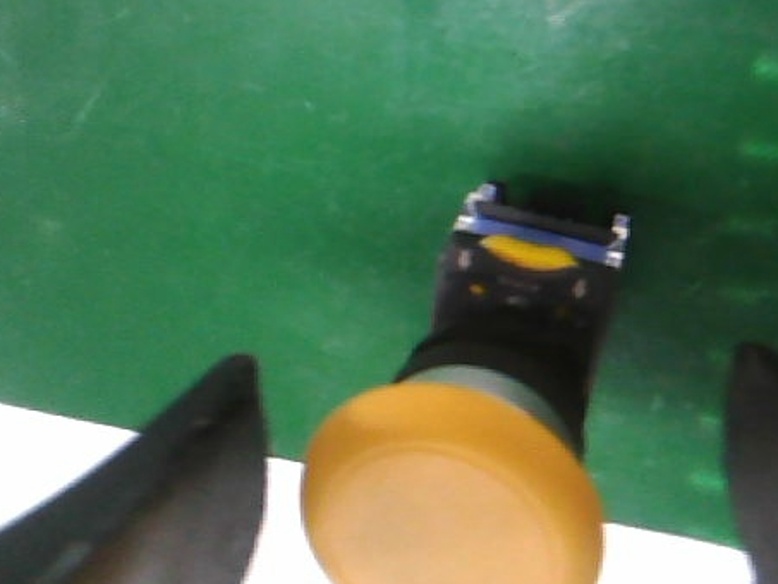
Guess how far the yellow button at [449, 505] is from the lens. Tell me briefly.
About 10.3 cm.
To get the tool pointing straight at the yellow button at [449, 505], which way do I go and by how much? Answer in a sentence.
Move 0.8 cm to the left and 0.2 cm down.
